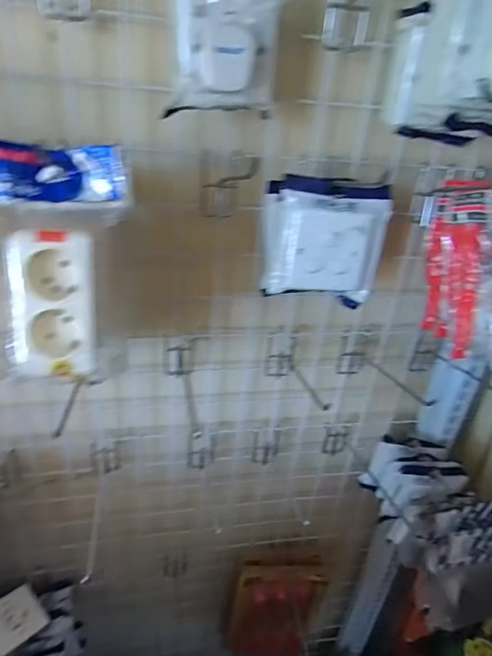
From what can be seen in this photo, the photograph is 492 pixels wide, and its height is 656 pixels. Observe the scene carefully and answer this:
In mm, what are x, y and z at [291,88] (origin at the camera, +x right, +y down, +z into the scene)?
(51, -273, 487)

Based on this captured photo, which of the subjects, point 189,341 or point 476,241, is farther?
point 189,341

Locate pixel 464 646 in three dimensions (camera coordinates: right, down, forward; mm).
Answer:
(578, 843, 1158)

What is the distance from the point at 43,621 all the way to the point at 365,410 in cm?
64.7

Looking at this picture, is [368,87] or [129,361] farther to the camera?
[129,361]

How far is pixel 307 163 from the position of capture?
0.500 metres

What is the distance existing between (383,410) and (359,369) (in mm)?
125

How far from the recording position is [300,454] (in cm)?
76.2

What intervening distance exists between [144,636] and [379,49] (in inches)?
48.54

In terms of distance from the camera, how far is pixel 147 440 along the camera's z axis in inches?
26.47

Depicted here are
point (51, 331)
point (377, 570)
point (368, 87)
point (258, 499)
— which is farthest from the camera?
point (377, 570)

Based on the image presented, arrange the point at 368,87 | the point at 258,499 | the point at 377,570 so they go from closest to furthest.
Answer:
1. the point at 368,87
2. the point at 258,499
3. the point at 377,570

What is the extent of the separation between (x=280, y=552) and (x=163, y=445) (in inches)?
15.85

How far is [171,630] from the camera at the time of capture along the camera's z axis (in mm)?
1014

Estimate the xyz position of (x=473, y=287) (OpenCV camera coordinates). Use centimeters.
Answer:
(27.2, -4.9, 52.2)

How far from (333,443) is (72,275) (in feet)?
1.845

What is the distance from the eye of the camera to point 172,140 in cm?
47.5

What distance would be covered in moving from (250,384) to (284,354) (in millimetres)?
83

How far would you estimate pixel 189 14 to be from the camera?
360 mm

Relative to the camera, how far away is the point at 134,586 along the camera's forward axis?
84.5 cm

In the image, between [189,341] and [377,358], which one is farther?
[377,358]

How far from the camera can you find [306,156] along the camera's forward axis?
497 millimetres

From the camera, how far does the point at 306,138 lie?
0.502 metres
